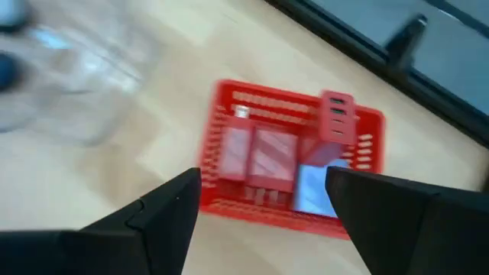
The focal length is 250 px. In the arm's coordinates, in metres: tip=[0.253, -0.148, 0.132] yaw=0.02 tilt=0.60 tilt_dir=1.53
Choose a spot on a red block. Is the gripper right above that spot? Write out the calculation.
Red block: at (330, 134)
Going straight down, the gripper lands at: (249, 187)
Error right in the picture ≈ 0.057 m
Error up in the picture ≈ 0.038 m
Picture right, in the arm's axes = (cos(yaw), sin(yaw)) = (cos(0.02), sin(0.02)) = (1.000, 0.020)
Picture up, in the arm's axes = (-sin(yaw), cos(yaw)) = (-0.020, 1.000)
Move = error right × picture right + error up × picture up = 0.057 × (1.000, 0.020) + 0.038 × (-0.020, 1.000) = (0.056, 0.039) m
Target = tip + move = (0.253, -0.148) + (0.056, 0.039) = (0.309, -0.109) m
Length of the move = √(0.056² + 0.039²) = 0.068 m
Lined up (within 0.02 m)? 0.068 ≥ 0.02, so no
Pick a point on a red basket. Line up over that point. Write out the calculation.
Red basket: at (279, 106)
Going straight down, the gripper lands at: (249, 187)
Error right in the picture ≈ 0.026 m
Error up in the picture ≈ 0.073 m
Picture right, in the arm's axes = (cos(yaw), sin(yaw)) = (cos(0.02), sin(0.02)) = (1.000, 0.020)
Picture up, in the arm's axes = (-sin(yaw), cos(yaw)) = (-0.020, 1.000)
Move = error right × picture right + error up × picture up = 0.026 × (1.000, 0.020) + 0.073 × (-0.020, 1.000) = (0.025, 0.074) m
Target = tip + move = (0.253, -0.148) + (0.025, 0.074) = (0.278, -0.074) m
Length of the move = √(0.025² + 0.074²) = 0.078 m
Lined up before the move (within 0.02 m)? 0.078 ≥ 0.02, so no
